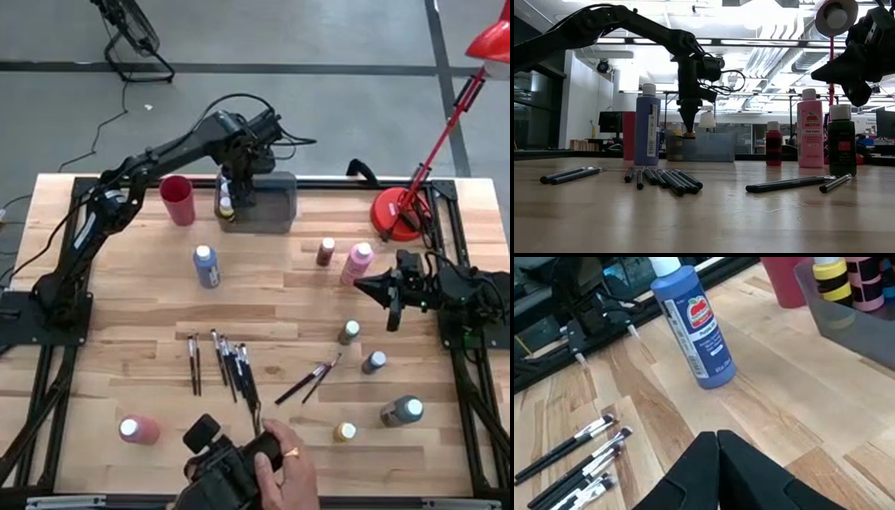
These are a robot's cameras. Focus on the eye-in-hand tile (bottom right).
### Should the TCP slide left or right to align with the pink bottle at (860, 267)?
right

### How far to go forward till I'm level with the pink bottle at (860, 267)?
approx. 335 mm

